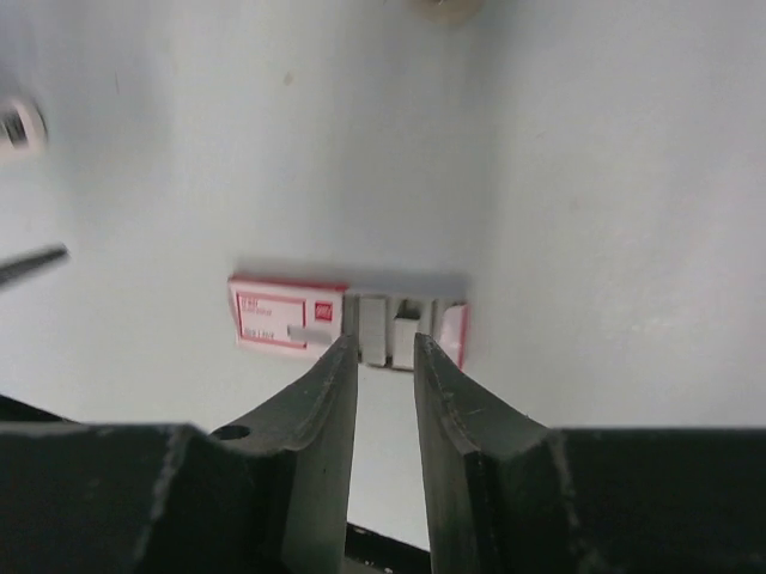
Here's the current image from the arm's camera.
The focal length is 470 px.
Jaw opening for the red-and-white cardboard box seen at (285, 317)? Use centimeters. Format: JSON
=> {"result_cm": 4.0}
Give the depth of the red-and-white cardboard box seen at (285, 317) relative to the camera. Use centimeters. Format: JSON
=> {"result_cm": 24.5}
